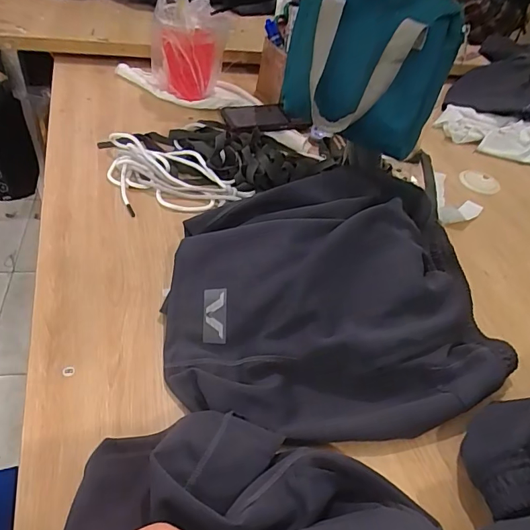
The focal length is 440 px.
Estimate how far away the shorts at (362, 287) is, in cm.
47.9
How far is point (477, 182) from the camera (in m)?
0.743
